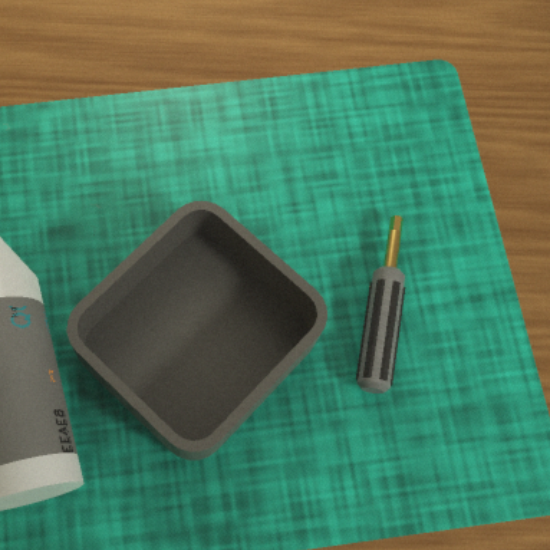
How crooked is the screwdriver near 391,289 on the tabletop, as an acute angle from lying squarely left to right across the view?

Around 80°

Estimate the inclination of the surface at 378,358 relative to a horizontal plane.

Around 7°

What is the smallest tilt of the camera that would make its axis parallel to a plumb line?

Around 21°

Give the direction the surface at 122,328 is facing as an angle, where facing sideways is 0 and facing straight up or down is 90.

Around 90°

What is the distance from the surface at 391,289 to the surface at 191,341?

Around 12.1 cm

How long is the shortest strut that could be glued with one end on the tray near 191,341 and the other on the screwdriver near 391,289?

Around 2.5 cm

